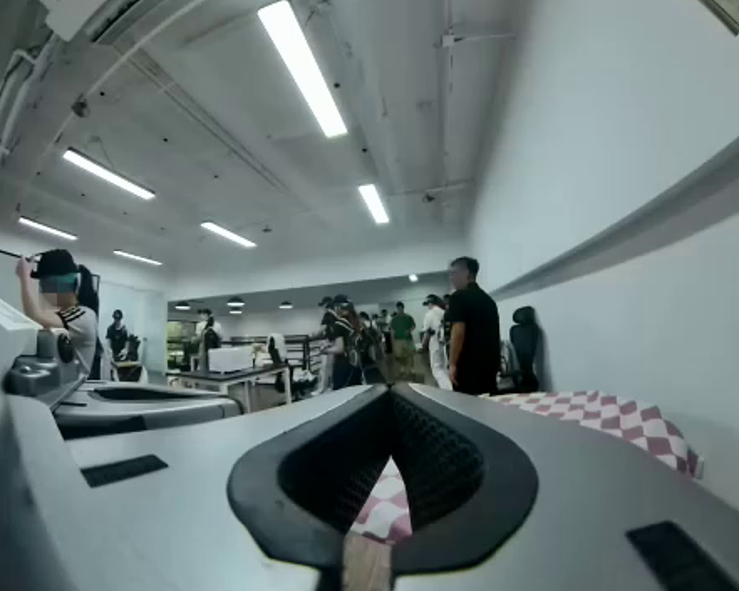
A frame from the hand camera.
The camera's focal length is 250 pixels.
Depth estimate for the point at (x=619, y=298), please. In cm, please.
About 98 centimeters.
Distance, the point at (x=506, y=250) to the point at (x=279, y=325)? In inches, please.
Around 207 inches.
